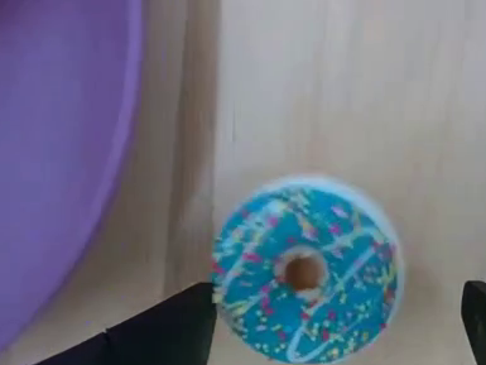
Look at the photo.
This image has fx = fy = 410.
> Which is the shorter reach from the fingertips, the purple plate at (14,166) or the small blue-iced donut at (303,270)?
The small blue-iced donut
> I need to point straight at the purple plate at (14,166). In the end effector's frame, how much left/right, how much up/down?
0.085 m left and 0.036 m up
